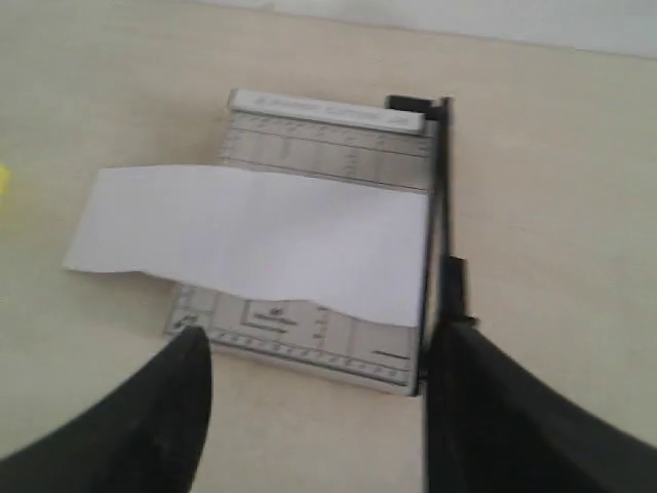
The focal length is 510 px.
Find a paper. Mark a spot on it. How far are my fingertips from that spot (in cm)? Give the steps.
Where the fingertips would meet: pixel (323, 362), depth ≈ 12.1 cm
Paper: pixel (252, 235), depth ≈ 39.4 cm
Ahead = object depth - fingertip depth = 39.4 - 12.1 = 27.3 cm
Right of the fingertips ≈ -5.6 cm
Down from the fingertips ≈ -2.1 cm
Total distance = sqrt(ahead^2 + right^2 + down^2) = sqrt(27.3^2 + (-5.6)^2 + (-2.1)^2) = 27.9 cm
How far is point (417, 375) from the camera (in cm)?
34.3
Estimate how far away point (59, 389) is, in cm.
38.7
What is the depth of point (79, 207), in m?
0.454
